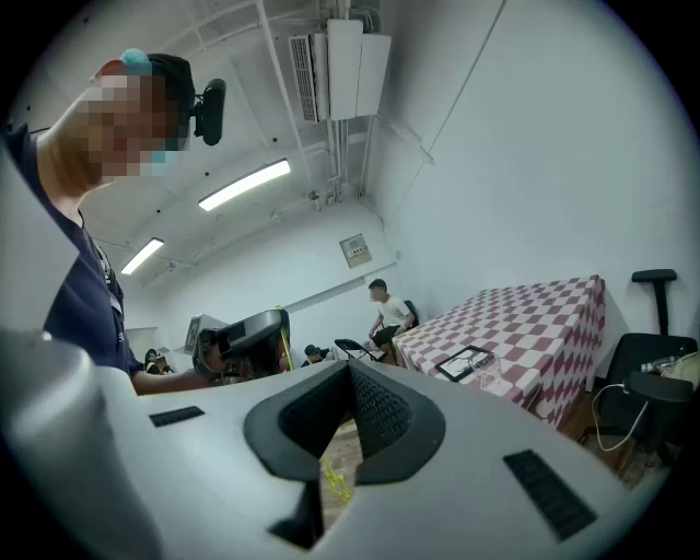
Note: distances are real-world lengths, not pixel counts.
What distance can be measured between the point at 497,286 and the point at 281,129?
2.93 m

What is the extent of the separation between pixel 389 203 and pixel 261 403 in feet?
9.28

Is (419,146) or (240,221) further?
(240,221)

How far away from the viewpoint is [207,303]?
2.91 metres

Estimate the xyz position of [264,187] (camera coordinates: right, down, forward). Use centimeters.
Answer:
(-141.6, -150.1, 236.0)

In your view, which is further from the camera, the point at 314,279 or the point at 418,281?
the point at 314,279

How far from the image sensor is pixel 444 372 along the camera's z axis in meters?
0.55

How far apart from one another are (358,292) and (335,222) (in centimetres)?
143.5

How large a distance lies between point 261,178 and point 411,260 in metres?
2.42

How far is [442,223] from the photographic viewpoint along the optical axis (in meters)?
1.56

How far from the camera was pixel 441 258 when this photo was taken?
1813 millimetres

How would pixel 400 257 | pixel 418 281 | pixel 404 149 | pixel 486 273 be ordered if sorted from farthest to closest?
pixel 400 257 > pixel 418 281 > pixel 404 149 > pixel 486 273

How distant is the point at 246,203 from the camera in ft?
8.26

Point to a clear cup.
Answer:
[487,370]

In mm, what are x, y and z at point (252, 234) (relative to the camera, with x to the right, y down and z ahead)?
(-2018, -902, 3076)

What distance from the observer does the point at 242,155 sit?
1668 millimetres

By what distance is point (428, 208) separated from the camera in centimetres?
166.8

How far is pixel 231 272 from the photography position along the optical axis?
299.3 cm
